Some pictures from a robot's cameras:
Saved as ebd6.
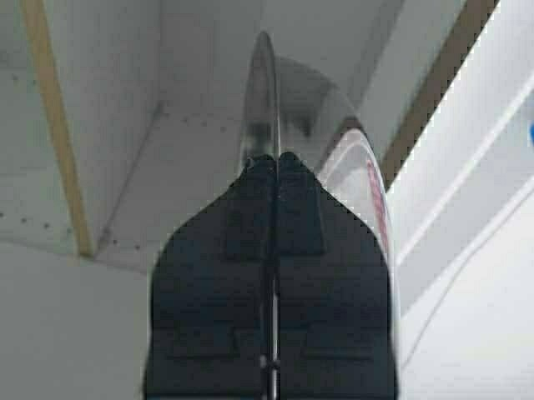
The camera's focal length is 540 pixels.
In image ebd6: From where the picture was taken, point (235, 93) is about 77.5 cm away.
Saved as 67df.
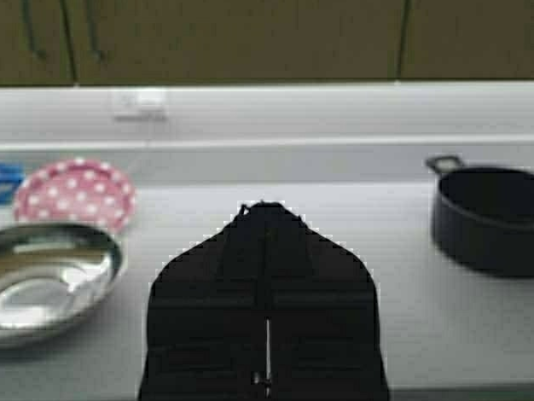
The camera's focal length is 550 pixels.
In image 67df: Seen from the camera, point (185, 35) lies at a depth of 65.9 cm.
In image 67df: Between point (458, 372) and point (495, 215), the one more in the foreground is point (458, 372).
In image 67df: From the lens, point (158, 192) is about 105.5 cm away.
